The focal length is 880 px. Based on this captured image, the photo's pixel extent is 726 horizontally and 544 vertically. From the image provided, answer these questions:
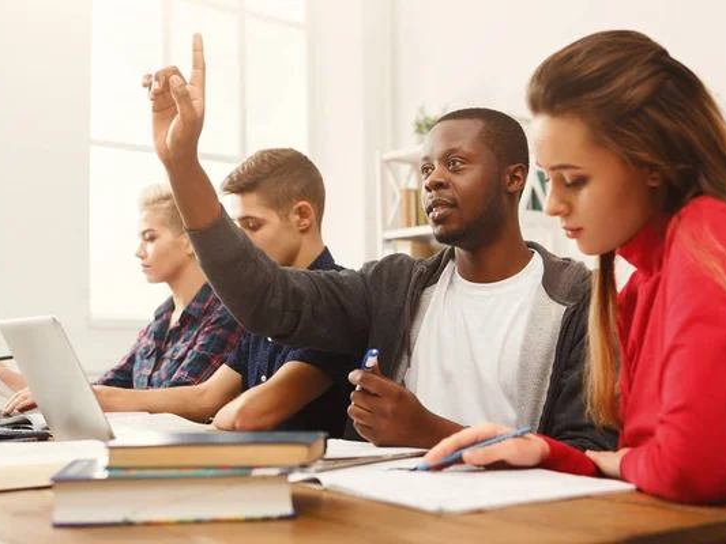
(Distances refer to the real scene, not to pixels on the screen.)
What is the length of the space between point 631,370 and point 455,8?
3.42 m

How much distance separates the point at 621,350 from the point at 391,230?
2.87 m

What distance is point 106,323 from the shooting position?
148 inches

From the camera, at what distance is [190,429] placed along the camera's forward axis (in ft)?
5.05

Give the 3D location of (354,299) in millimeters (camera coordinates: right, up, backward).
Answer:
(-16, -54, -1687)

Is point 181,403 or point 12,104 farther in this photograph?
point 12,104

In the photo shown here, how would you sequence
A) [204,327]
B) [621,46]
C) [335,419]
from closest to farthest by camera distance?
[621,46]
[335,419]
[204,327]

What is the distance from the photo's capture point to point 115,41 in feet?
13.3

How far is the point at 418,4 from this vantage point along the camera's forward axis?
173 inches

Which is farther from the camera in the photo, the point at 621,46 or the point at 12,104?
the point at 12,104

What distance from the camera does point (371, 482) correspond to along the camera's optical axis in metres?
0.87

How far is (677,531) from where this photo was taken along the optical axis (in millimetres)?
685

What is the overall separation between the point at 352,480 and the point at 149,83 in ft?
2.53

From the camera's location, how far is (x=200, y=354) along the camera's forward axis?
2369 mm

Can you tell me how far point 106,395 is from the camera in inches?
76.7

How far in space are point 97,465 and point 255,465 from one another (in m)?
0.18

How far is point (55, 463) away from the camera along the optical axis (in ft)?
3.48

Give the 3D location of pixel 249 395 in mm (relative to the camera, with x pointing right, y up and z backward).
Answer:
(-222, -242, -1724)

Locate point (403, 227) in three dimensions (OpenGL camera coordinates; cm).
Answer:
(18, 20, -392)

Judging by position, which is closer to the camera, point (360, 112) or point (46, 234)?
point (46, 234)

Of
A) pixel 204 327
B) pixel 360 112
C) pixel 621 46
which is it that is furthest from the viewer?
pixel 360 112

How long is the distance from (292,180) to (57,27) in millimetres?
2065

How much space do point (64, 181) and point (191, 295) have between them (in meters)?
1.32
